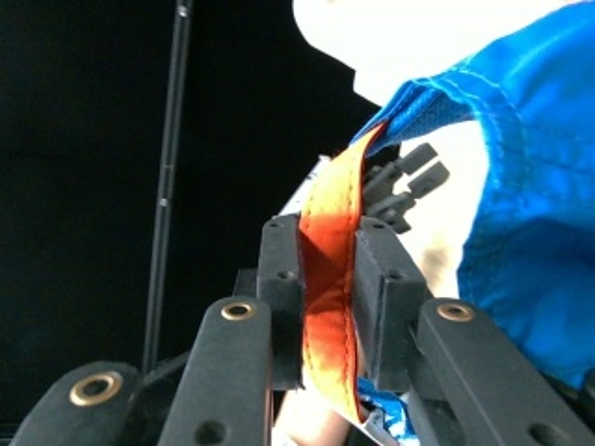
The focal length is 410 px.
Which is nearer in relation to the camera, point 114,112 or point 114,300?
point 114,112

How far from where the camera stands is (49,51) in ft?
3.52

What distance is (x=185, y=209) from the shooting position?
4.102ft

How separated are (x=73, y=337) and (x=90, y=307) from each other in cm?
11.4

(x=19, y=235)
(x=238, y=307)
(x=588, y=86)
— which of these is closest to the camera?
(x=238, y=307)

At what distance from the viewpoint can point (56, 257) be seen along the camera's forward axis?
3.934 feet

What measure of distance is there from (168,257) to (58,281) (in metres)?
0.34

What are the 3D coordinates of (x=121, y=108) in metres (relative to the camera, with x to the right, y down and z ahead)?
(-0.505, -0.328, 1.145)

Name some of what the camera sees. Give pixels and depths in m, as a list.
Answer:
- orange strap (328, 279): 0.122 m

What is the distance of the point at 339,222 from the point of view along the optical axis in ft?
0.41

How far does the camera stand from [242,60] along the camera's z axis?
1198 millimetres

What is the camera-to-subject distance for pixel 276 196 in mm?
1316

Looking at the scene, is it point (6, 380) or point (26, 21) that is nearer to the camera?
point (26, 21)

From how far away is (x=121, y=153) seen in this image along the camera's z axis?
1.17m

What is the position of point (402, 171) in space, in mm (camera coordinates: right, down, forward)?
(114, -56, 443)

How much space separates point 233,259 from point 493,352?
1288mm

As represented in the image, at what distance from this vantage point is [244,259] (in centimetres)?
133.5

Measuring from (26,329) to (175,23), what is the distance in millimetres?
1025
